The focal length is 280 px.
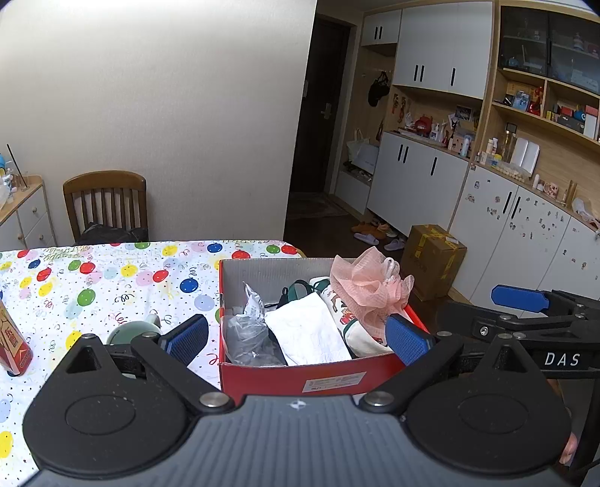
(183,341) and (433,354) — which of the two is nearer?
(433,354)

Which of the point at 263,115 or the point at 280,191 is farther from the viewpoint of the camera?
the point at 280,191

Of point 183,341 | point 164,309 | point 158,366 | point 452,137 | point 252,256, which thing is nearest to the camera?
point 158,366

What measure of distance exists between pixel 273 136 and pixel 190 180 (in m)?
0.453

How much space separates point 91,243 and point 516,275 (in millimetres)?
2296

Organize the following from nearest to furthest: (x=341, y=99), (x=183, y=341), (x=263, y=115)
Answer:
1. (x=183, y=341)
2. (x=263, y=115)
3. (x=341, y=99)

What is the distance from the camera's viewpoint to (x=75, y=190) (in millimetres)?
971

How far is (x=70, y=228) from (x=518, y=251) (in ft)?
8.257

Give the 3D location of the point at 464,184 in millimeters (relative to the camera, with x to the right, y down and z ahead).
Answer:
(1171, -454, 1673)

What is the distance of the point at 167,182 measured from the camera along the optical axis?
119.7cm

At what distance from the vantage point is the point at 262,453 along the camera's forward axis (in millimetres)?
43

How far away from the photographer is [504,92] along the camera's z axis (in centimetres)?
136.1

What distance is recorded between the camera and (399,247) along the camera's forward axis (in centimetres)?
242.8

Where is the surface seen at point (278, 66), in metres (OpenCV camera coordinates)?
(-0.087, -0.856, 1.104)

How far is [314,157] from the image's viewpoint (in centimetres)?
313.2

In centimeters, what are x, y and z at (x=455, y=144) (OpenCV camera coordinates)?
(125.6, -83.8, 185.3)

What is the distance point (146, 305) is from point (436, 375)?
0.514m

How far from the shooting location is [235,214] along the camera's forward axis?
1426 mm

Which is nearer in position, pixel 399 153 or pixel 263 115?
pixel 263 115

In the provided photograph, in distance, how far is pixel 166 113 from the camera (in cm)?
103.2

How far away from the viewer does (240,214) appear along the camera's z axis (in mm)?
1436

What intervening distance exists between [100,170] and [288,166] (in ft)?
3.089

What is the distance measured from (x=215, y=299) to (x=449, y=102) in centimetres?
249.9
